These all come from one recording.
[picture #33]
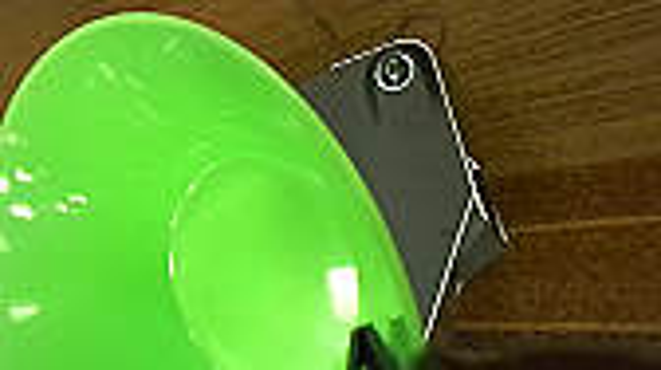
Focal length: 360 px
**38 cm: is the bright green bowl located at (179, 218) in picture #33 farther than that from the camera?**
Nope.

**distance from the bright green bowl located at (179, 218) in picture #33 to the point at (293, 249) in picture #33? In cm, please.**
6.4 cm.

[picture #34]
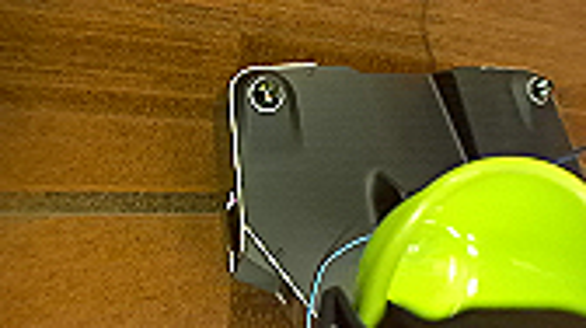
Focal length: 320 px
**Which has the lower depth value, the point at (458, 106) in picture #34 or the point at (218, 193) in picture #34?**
The point at (458, 106) in picture #34.

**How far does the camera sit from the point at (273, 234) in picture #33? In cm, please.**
16.2 cm.

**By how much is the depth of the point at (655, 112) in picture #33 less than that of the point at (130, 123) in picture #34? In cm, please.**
18.1 cm.

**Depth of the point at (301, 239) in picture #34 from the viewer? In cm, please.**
41.4 cm.

